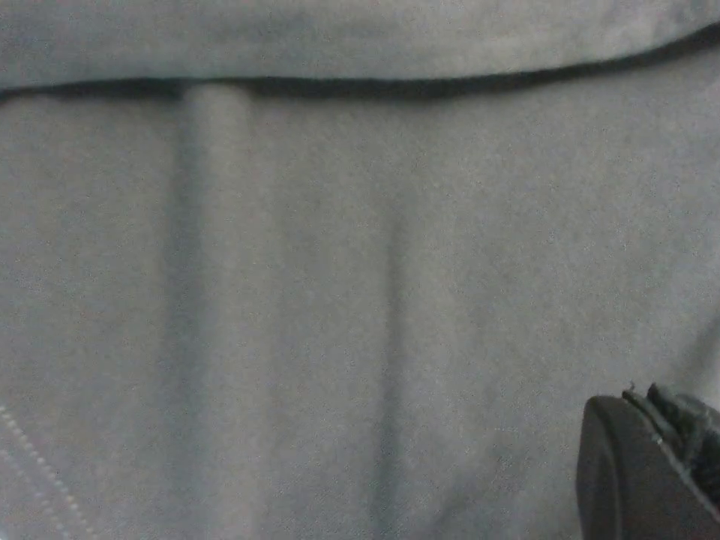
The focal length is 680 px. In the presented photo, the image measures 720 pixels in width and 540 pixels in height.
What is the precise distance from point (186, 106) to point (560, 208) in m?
0.111

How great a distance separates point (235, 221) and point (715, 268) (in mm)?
143

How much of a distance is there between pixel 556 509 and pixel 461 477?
31mm

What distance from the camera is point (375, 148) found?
0.640 ft

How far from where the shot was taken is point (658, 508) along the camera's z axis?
0.083 metres

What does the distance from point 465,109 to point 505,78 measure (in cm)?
1.5

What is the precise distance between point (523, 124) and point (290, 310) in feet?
0.285

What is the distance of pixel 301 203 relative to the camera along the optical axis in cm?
19.5

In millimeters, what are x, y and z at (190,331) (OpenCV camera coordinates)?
(-48, 17, 195)

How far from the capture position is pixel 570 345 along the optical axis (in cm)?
20.1

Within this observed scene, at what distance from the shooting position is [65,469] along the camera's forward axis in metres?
0.196

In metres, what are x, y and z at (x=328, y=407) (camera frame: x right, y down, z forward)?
(-0.009, 0.040, 0.199)

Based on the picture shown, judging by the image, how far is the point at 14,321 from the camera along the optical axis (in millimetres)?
193

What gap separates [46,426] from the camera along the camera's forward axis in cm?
19.5

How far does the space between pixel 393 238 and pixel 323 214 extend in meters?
0.021

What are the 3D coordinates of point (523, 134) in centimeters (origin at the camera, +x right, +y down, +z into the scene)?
(4.8, -4.0, 19.7)

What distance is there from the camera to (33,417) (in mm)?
195

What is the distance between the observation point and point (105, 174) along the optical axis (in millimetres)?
191
